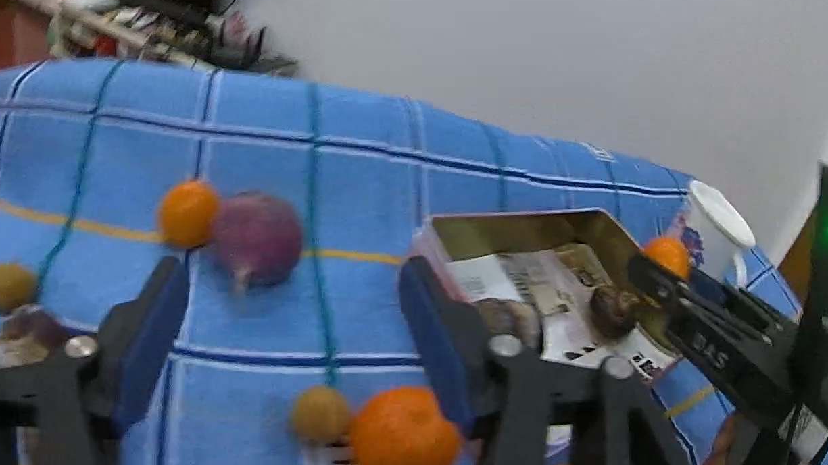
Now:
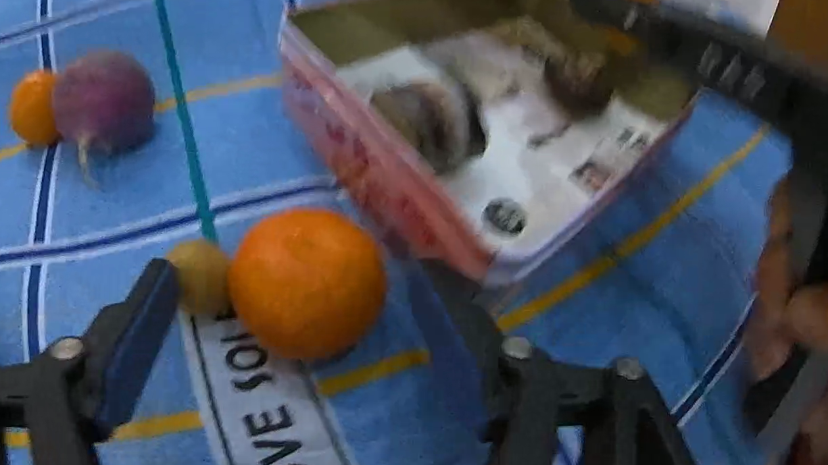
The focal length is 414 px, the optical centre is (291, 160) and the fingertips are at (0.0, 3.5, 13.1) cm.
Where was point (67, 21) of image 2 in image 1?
[225, 137]
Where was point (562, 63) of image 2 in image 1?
[607, 294]
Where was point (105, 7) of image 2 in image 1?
[262, 137]
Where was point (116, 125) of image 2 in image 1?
[269, 266]
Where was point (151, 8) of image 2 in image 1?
[302, 155]
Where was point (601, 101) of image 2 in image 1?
[626, 329]
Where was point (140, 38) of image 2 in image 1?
[288, 179]
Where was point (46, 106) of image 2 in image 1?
[203, 220]
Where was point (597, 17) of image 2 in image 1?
[641, 284]
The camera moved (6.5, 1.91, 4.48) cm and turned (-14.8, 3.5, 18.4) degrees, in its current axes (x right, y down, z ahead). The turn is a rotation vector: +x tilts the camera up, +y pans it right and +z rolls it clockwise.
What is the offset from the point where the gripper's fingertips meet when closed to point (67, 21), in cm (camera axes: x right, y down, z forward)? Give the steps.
Match in image 1: (225, 137)
Lens distortion: too large to triangulate
Estimated depth: about 22.1 cm
Right of the camera: about -14.0 cm
Down from the camera: about -8.6 cm
From the fingertips = (right, down, depth) - fingertips = (-14.0, -8.6, 22.1) - (0.0, 3.5, 13.1) = (-14.0, -12.1, 9.0) cm
Between the fingers? no
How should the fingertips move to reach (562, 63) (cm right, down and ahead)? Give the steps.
Match in image 1: (607, 294)
Lens distortion: too large to triangulate
Estimated depth: about 19.4 cm
Right of the camera: about 15.4 cm
Down from the camera: about -5.5 cm
From the fingertips = (right, down, depth) - fingertips = (15.4, -5.5, 19.4) - (0.0, 3.5, 13.1) = (15.4, -9.0, 6.3) cm
Between the fingers? no
